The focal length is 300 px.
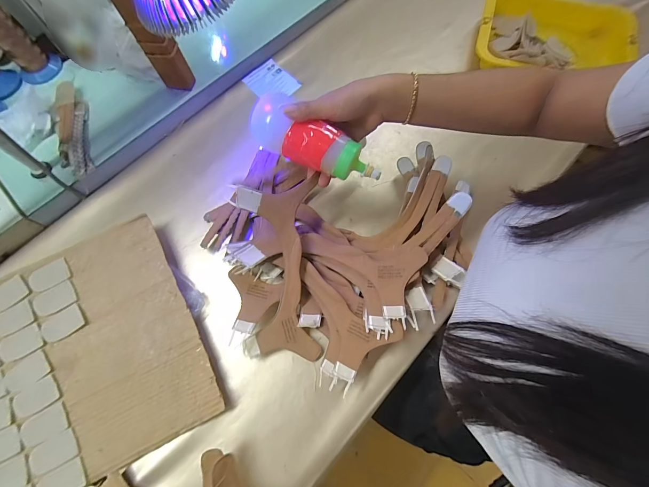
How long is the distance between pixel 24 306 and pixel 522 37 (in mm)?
857

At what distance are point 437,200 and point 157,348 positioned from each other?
1.395ft

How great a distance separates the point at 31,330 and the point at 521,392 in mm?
532

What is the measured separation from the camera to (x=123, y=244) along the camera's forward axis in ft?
1.388

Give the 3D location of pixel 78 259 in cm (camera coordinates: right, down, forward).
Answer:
(-33.4, 2.1, 41.4)

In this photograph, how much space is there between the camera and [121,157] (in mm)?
488

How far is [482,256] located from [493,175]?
0.929ft

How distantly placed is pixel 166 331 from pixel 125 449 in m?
0.137

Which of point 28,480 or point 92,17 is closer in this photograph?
point 28,480

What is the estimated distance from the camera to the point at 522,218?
0.262 metres

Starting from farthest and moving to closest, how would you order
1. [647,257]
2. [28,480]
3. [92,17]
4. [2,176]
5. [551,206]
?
[92,17]
[2,176]
[28,480]
[551,206]
[647,257]

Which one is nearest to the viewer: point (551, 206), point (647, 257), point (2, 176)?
point (647, 257)

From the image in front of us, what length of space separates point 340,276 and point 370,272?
1.68 inches

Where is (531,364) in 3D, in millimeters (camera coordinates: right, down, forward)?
(134, 79, 198)

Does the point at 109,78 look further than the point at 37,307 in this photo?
Yes

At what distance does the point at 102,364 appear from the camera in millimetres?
385

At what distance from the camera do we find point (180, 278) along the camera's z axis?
1.394 feet

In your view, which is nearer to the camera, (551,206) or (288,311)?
(551,206)

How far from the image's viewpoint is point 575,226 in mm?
212

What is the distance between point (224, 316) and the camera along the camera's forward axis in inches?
16.80

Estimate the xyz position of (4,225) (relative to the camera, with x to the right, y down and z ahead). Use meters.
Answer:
(-0.461, -0.026, 0.438)

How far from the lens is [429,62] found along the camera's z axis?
22.26 inches

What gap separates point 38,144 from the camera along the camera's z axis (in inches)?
18.92
